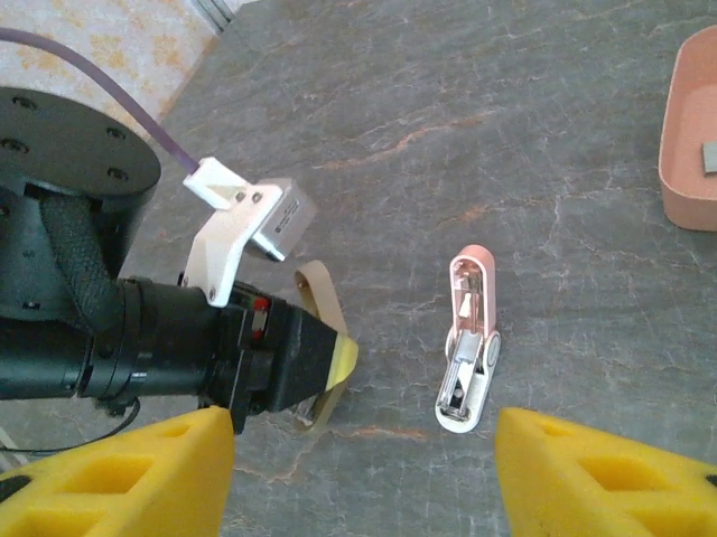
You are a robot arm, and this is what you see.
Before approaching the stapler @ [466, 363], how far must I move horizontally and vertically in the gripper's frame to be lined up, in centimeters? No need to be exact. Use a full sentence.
The alignment correction needed for the stapler @ [466, 363] in the gripper's own frame is 6 cm to the right and 10 cm down.
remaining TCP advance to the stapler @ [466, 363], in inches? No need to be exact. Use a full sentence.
Only counting the approach direction, the stapler @ [466, 363] is forward of the fingertip plane by 6 in.
